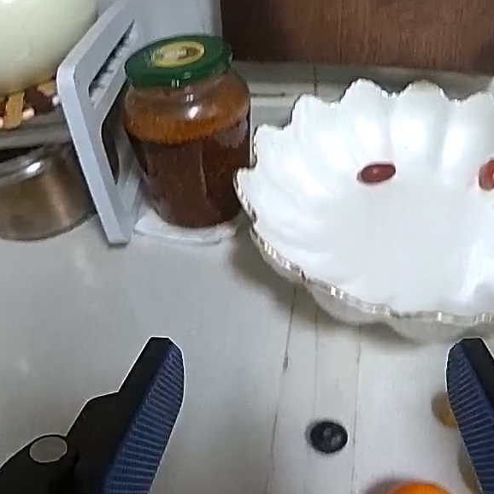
Poking the jar so it drifts away from the blueberry: right or left side, as the camera sees it? -> right
In 'from the camera, the jar is on the ___ of the blueberry', which option is incorrect, right or left? -> right
